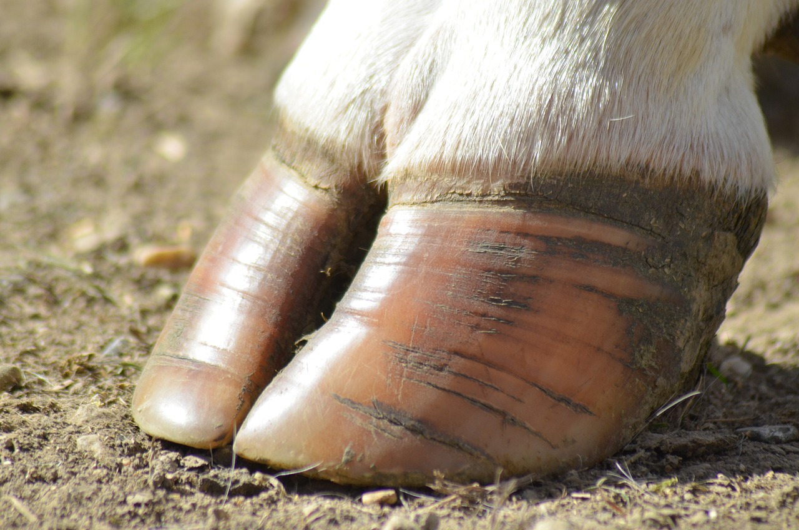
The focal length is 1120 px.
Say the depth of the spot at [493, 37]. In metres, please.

Looks like 0.181 metres.

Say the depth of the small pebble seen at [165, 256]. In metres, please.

Looks like 0.268 metres.

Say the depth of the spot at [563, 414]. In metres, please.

Looks like 0.176 metres.

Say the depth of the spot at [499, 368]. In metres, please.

Looks like 0.174 metres.

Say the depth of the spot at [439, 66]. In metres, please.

Looks like 0.185 metres.

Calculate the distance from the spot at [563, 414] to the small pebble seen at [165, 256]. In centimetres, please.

Best guess: 12.6 centimetres.

